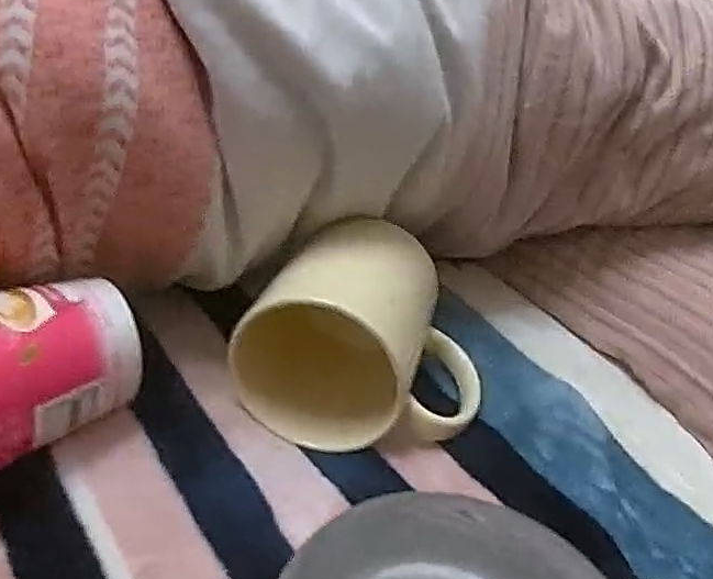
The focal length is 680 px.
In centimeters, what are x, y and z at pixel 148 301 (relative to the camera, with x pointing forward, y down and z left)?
(35.5, 0.4, 11.3)

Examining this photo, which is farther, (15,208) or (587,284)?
(587,284)

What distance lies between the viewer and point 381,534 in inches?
3.43

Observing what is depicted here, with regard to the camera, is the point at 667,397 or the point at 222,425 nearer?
the point at 222,425

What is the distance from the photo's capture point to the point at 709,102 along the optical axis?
354 mm

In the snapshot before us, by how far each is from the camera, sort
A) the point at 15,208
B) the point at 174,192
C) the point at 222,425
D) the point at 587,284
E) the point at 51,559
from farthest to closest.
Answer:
the point at 587,284 → the point at 222,425 → the point at 174,192 → the point at 15,208 → the point at 51,559

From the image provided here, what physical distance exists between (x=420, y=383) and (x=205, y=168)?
156mm

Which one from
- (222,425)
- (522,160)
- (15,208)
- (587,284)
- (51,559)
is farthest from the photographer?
(587,284)

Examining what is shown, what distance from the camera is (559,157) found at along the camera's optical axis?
0.362 meters

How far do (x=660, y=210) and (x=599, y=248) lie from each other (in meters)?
0.051

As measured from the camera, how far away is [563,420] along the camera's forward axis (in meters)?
0.344

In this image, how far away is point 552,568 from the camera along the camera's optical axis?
89 millimetres

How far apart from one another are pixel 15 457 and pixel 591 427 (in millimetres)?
282

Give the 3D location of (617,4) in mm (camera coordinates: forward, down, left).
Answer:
(339, -168, -141)

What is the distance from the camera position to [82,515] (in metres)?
0.227

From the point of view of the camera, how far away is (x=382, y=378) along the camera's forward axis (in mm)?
310

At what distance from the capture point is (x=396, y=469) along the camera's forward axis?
292 millimetres

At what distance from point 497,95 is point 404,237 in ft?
0.286

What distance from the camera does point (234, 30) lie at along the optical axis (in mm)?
255

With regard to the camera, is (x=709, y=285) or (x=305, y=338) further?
(x=709, y=285)

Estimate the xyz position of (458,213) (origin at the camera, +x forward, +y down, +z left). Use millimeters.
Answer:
(366, -42, -55)

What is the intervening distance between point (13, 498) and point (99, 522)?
36mm

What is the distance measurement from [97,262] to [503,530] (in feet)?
0.755
